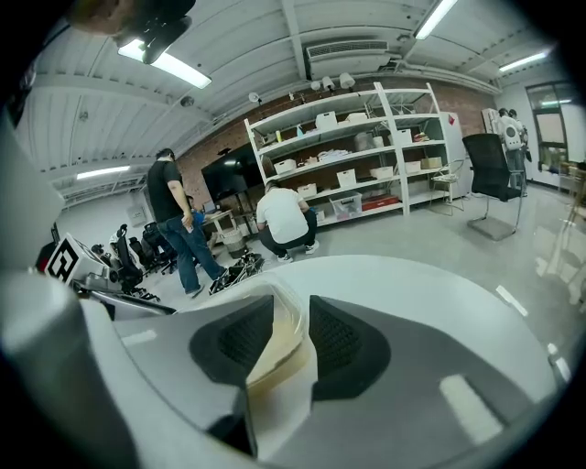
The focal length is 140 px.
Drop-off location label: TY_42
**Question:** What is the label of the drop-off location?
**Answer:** The drop-off location label is TY_42.

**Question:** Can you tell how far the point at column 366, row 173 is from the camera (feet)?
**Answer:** Roughly 7.7 feet

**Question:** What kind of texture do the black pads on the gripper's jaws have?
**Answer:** A fine, ridged or grid-like texture.

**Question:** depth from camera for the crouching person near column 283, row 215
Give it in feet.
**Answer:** Roughly 4.7 feet

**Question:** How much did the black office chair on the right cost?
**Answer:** Can't tell from the photo.

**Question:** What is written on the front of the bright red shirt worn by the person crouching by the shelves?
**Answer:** The shirt is white, not red.

